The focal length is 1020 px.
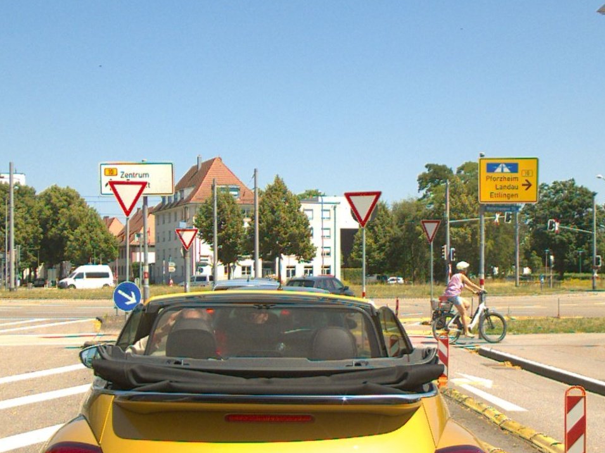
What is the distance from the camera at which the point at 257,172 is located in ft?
252

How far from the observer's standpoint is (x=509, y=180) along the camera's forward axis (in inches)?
1024

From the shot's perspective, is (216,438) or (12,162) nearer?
(216,438)

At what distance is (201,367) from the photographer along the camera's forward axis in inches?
149

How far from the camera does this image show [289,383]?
3625 millimetres

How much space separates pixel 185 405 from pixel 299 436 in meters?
0.40

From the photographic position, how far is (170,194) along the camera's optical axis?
2551 centimetres

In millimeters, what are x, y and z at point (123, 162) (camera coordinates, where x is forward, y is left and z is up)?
(25335, 4431, 1501)

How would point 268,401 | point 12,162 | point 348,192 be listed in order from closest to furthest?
point 268,401 < point 348,192 < point 12,162

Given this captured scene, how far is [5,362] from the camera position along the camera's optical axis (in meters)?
18.4

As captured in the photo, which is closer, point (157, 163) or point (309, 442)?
point (309, 442)

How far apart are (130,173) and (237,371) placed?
2204cm

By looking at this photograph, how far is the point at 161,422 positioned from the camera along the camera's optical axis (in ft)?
11.3

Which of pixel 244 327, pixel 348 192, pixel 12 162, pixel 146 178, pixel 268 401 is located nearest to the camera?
pixel 268 401

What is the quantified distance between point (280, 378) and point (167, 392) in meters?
0.42

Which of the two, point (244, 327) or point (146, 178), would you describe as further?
point (146, 178)

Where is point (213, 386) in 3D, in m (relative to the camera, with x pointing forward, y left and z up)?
(3.56, 0.32, -0.53)

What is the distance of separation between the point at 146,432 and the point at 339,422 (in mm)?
654

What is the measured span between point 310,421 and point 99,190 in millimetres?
21819

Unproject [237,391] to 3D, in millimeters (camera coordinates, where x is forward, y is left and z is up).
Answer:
(3581, 228, -553)

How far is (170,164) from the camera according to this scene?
25.5m

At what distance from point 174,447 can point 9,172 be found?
69.5m

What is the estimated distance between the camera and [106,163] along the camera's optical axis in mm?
25367
